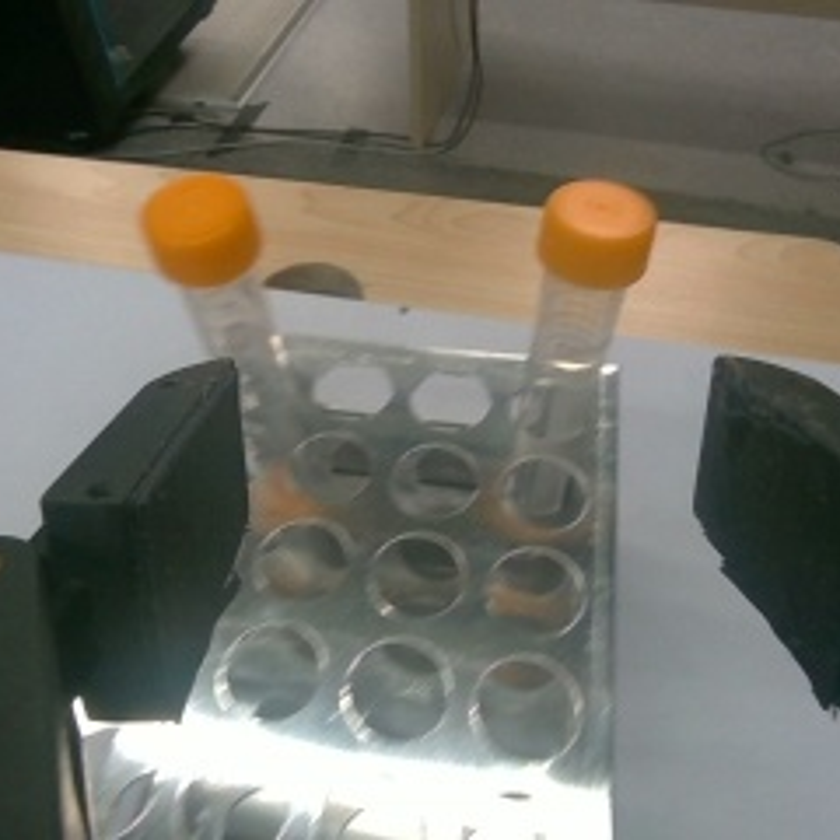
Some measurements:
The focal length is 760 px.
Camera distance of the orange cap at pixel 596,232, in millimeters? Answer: The orange cap at pixel 596,232 sits about 136 millimeters away.
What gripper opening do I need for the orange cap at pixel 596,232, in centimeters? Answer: Probably around 2.0 centimeters.
